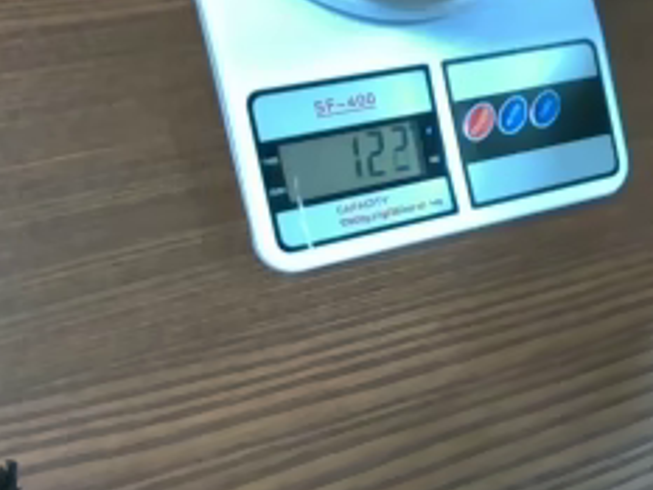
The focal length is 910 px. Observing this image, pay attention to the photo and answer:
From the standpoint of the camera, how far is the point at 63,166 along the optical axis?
312 millimetres

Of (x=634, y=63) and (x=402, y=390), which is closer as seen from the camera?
(x=402, y=390)

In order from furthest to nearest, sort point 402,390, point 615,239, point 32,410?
point 615,239 → point 402,390 → point 32,410

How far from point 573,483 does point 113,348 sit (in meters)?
0.174

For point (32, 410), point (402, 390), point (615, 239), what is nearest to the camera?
point (32, 410)

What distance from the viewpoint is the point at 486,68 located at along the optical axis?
33.2 cm

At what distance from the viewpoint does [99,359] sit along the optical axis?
1.008 feet

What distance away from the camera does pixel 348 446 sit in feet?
1.058

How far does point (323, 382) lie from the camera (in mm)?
323

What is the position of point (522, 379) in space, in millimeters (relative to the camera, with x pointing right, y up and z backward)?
(75, -51, -341)

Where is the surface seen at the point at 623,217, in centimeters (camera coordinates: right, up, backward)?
(12.2, 1.1, -36.1)

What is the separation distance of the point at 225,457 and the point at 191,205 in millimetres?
85

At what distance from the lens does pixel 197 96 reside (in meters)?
0.326

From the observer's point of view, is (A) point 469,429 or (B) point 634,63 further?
(B) point 634,63

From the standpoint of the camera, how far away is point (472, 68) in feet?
1.083

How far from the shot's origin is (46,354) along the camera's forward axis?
304 millimetres

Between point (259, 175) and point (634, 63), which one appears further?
point (634, 63)

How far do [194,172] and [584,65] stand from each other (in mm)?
153

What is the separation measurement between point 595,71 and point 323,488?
18.6cm

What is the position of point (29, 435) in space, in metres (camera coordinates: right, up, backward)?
(-0.089, -0.058, -0.300)

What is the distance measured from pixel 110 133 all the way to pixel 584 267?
0.183m

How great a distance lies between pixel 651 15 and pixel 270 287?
0.205 metres

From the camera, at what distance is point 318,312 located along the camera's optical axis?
0.326m
